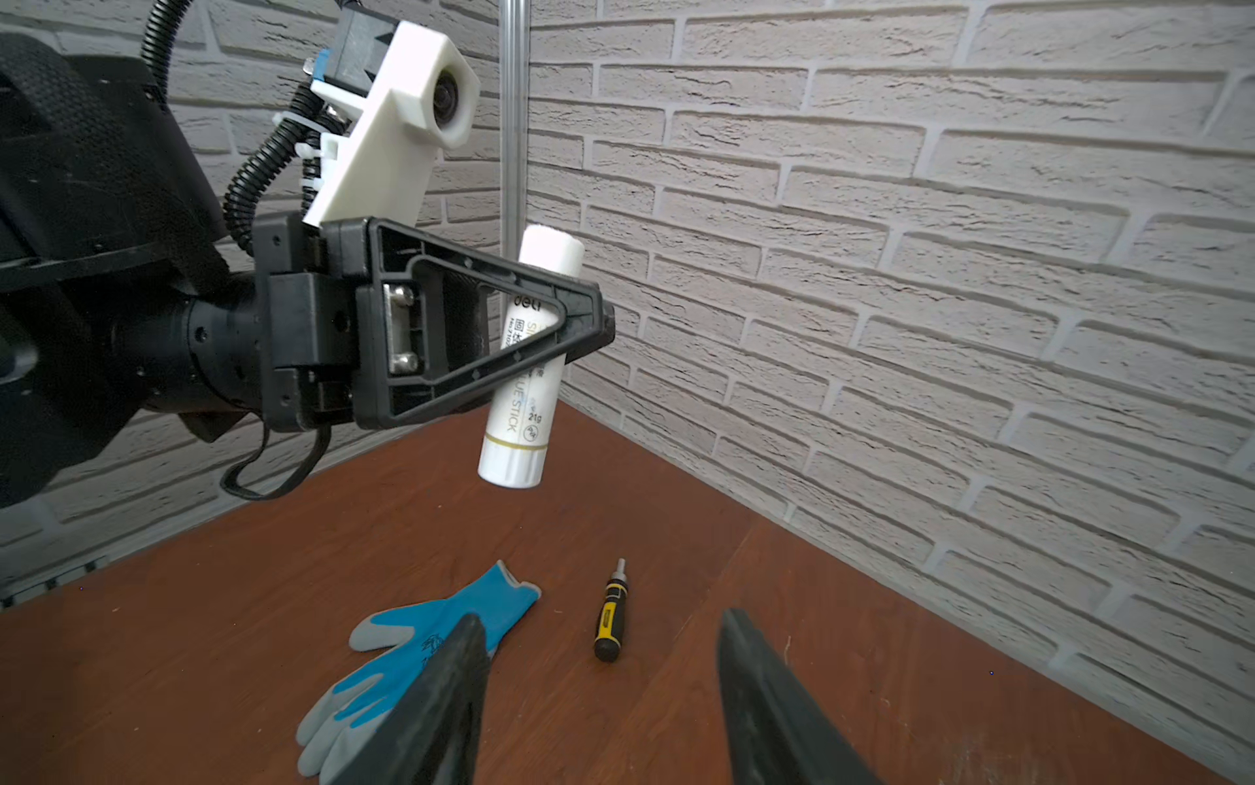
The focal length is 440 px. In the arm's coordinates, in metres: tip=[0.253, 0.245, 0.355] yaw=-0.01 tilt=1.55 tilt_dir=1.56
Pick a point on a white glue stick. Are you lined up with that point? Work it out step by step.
White glue stick: at (525, 399)
Going straight down, the gripper lands: below the image
Error right in the image ≈ -0.027 m
Error up in the image ≈ 0.080 m
Image right, in the arm's axes = (cos(yaw), sin(yaw)) = (cos(-0.01), sin(-0.01)) = (1.000, -0.010)
Image up, in the arm's axes = (-sin(yaw), cos(yaw)) = (0.010, 1.000)
Move = error right × image right + error up × image up = -0.027 × (1.000, -0.010) + 0.080 × (0.010, 1.000) = (-0.026, 0.080) m
New position = tip + move = (0.253, 0.245) + (-0.026, 0.080) = (0.227, 0.325) m
Distance to move = √((-0.026)² + 0.080²) = 0.084 m
Lined up (within 0.02 m)? 0.084 ≥ 0.02, so no
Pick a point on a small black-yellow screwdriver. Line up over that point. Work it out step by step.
Small black-yellow screwdriver: at (608, 644)
Going straight down, the gripper lands: below the image
Error right in the image ≈ 0.034 m
Error up in the image ≈ 0.214 m
Image right, in the arm's axes = (cos(yaw), sin(yaw)) = (cos(-0.01), sin(-0.01)) = (1.000, -0.010)
Image up, in the arm's axes = (-sin(yaw), cos(yaw)) = (0.010, 1.000)
Move = error right × image right + error up × image up = 0.034 × (1.000, -0.010) + 0.214 × (0.010, 1.000) = (0.036, 0.214) m
New position = tip + move = (0.253, 0.245) + (0.036, 0.214) = (0.289, 0.459) m
Distance to move = √(0.036² + 0.214²) = 0.217 m
Lined up already (within 0.02 m)? 0.217 ≥ 0.02, so no
